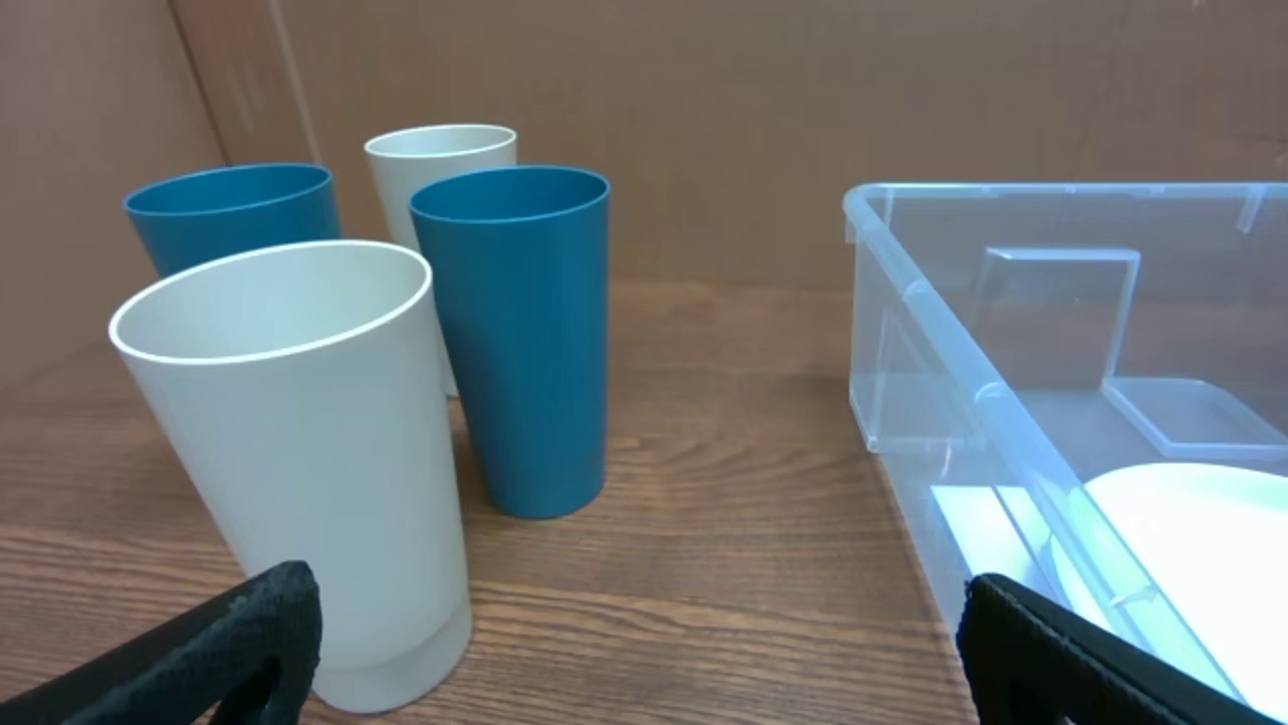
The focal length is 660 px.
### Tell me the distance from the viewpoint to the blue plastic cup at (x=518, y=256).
10.4 inches

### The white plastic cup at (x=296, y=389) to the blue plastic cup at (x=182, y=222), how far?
6.5 inches

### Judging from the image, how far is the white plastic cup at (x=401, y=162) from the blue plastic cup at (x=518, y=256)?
5.8 inches

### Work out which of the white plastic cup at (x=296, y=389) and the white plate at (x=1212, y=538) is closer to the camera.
The white plastic cup

